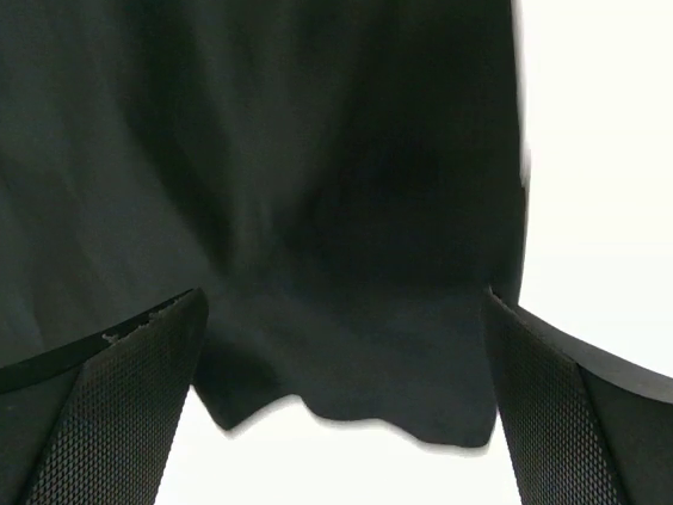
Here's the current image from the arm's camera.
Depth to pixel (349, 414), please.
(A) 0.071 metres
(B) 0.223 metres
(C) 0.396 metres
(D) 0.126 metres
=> B
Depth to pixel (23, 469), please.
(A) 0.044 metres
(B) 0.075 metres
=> B
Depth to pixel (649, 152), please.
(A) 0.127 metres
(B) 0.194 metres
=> A
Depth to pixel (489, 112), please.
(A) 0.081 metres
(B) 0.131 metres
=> B
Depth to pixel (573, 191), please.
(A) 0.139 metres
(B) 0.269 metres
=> A
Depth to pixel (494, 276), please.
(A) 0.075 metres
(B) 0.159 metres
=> B
